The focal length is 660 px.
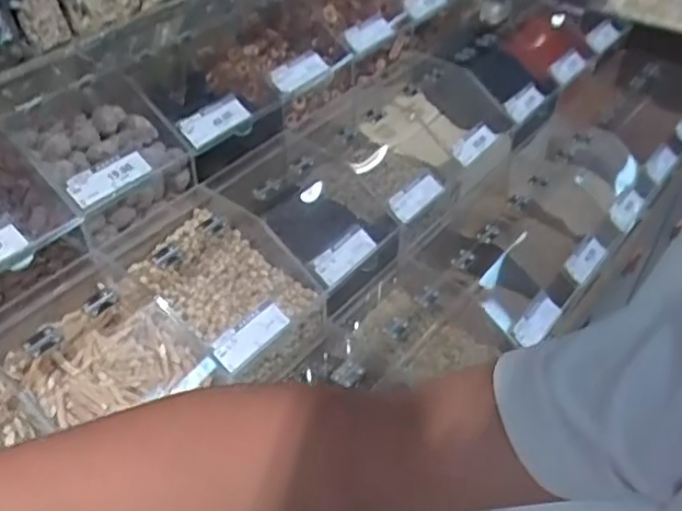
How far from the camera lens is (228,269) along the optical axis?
0.848m

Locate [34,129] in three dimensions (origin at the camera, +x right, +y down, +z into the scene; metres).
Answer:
(-0.357, -0.147, 0.773)

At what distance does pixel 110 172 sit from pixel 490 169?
0.585 metres

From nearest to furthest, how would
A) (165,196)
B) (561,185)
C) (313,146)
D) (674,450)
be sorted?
1. (674,450)
2. (165,196)
3. (313,146)
4. (561,185)

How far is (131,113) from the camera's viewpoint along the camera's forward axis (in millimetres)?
825

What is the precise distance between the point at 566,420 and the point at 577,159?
905 mm

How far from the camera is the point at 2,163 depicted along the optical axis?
2.448 ft

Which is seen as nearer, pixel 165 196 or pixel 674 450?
pixel 674 450

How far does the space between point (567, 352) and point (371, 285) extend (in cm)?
36.2

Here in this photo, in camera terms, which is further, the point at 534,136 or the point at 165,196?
the point at 534,136

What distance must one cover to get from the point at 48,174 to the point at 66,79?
0.195 m

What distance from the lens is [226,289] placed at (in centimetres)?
84.1

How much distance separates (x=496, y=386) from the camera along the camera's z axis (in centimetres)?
26.8

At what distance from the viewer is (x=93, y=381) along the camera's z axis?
2.351 ft

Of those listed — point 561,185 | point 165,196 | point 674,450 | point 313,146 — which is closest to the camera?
point 674,450

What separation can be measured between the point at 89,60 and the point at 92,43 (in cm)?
3.1

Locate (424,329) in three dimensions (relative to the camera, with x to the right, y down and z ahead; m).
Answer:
(0.118, 0.106, 0.937)

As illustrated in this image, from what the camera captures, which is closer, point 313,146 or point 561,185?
point 313,146

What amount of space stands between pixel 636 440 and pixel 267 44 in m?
0.887

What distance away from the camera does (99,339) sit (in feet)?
2.484

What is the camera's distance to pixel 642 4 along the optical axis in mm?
1117

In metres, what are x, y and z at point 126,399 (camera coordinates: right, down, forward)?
(-0.232, 0.156, 0.716)

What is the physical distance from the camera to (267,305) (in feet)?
2.522
